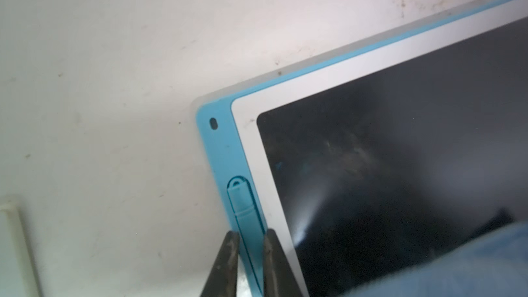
**Question:** I'm aiming for the blue-framed tablet at 351,145: left or right from here? Format: JSON
**Answer:** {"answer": "right"}

**Question:** Tell me the along-axis distance from the gripper's tips to the blue-framed tablet at 351,145. (Unit: centimetres) Format: JSON
**Answer:** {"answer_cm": 1.5}

**Question:** In the wrist camera, up or down from the end effector centerline, how far is the blue-framed tablet at 351,145? (Unit: centimetres) Format: JSON Use signs: + is up.
**Answer:** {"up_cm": 3.6}

